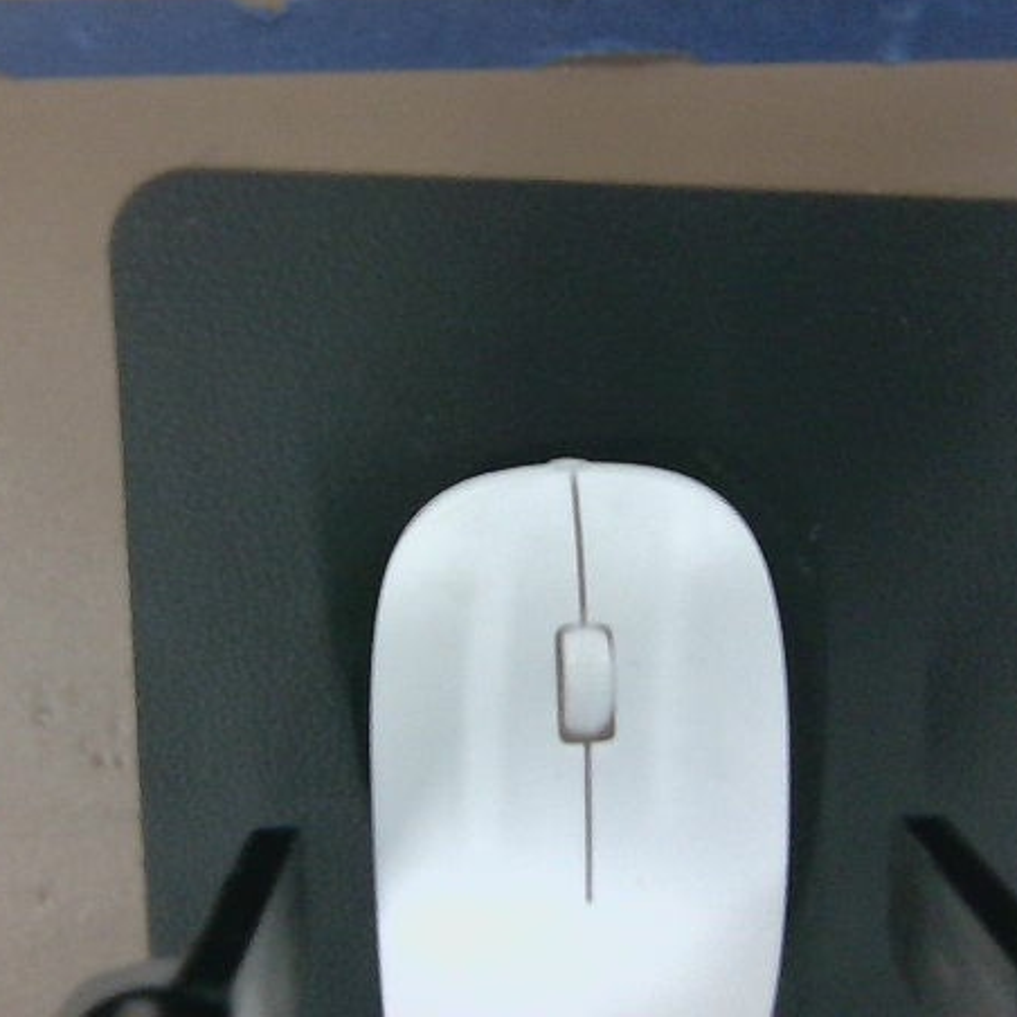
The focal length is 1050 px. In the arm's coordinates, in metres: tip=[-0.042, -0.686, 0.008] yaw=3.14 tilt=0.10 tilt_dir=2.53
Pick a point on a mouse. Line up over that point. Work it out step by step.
Mouse: pixel (581, 714)
Spot straight below the gripper: (592, 853)
Offset right in the picture ~ -0.004 m
Offset up in the picture ~ 0.029 m
Picture right, in the arm's axes = (cos(yaw), sin(yaw)) = (cos(3.14), sin(3.14)) = (-1.000, 0.002)
Picture up, in the arm's axes = (-sin(yaw), cos(yaw)) = (-0.002, -1.000)
Move = offset right * picture right + offset up * picture up = -0.004 * (-1.000, 0.002) + 0.029 * (-0.002, -1.000) = (0.004, -0.029) m
New position = tip + move = (-0.042, -0.686) + (0.004, -0.029) = (-0.038, -0.715) m
Length of the move = sqrt(0.004**2 + (-0.029)**2) = 0.029 m
Lined up before moving (within 0.02 m)? 0.029 >= 0.02, so no
